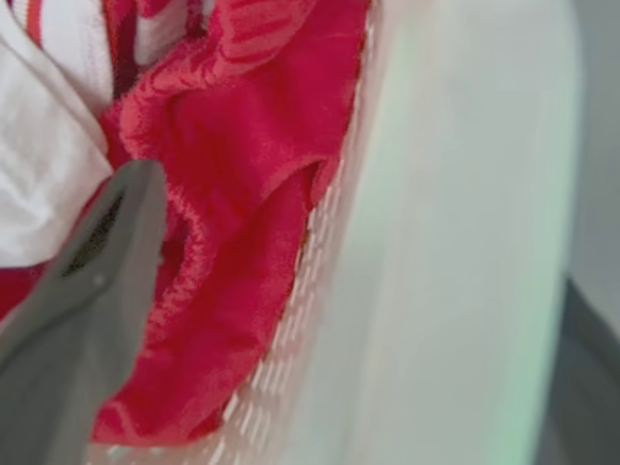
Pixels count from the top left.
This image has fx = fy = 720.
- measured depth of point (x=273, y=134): 182 mm
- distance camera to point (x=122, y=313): 95 mm
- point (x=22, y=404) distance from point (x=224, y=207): 108 mm
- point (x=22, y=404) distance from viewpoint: 81 mm
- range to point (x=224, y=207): 185 mm
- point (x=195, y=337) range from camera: 197 mm
